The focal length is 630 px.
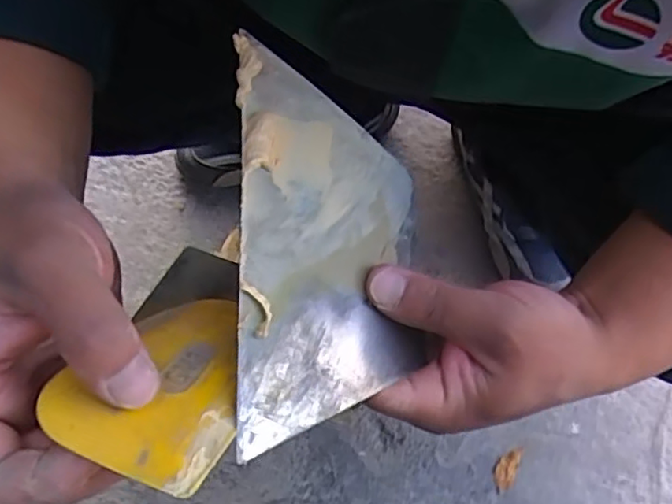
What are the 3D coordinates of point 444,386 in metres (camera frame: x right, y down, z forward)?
(0.049, 0.061, 0.287)

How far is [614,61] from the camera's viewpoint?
0.262m

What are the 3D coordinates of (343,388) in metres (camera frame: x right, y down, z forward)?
(0.003, 0.057, 0.262)

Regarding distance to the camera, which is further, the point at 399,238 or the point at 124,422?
the point at 399,238

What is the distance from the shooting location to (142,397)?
0.708ft

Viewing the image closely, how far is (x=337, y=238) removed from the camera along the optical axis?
0.282m

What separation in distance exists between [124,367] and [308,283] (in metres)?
0.084

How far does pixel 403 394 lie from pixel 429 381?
0.014 meters

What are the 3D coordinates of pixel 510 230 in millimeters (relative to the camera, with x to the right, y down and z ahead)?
(185, -23, 678)

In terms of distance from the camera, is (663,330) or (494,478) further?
(494,478)

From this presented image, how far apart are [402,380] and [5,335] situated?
0.163m

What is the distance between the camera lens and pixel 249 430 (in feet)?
0.743

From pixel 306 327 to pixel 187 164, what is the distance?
0.499 meters

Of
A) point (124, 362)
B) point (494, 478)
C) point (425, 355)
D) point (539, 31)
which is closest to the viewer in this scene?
point (124, 362)

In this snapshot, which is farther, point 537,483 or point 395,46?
point 537,483

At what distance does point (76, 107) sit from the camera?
1.007 feet

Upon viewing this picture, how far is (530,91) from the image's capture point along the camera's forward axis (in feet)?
1.063

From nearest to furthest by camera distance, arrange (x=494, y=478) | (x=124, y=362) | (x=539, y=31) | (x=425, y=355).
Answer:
1. (x=124, y=362)
2. (x=539, y=31)
3. (x=425, y=355)
4. (x=494, y=478)

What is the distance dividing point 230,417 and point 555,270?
1.745ft

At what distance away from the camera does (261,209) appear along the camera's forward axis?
0.259m

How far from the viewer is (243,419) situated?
0.743ft

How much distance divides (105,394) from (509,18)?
220 millimetres

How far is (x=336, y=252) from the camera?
0.279 metres
